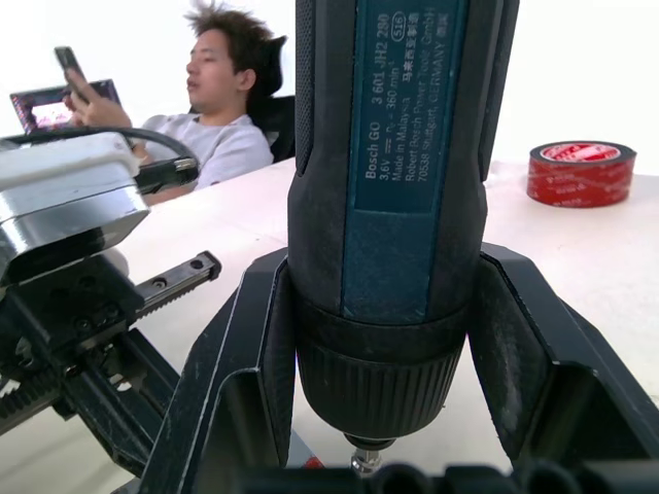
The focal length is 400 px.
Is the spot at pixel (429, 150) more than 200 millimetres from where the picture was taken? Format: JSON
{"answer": false}
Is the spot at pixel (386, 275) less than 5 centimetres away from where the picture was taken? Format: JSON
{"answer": false}
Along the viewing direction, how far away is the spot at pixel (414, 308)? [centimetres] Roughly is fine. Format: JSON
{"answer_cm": 7}
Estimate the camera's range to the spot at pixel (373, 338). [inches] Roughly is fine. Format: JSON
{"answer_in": 3}
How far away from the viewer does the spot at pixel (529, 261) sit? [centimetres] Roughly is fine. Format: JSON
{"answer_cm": 8}
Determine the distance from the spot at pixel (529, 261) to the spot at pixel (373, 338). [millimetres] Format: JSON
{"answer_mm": 33}
